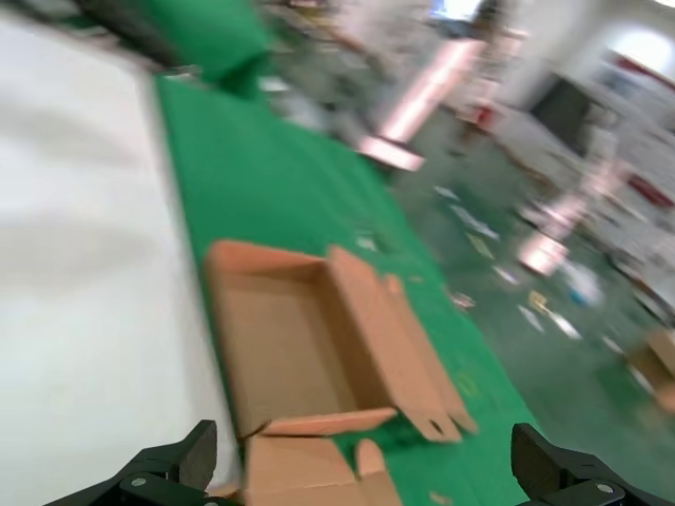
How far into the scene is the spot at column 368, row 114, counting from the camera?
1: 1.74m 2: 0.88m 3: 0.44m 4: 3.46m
4
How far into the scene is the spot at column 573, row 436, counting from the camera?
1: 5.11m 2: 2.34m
2
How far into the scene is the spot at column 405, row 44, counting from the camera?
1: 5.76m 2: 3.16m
1
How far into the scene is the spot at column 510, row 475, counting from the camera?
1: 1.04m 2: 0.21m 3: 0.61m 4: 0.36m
3
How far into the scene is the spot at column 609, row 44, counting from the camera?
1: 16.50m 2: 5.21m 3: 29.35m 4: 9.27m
2
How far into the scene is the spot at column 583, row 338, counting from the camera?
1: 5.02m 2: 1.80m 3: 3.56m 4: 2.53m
3
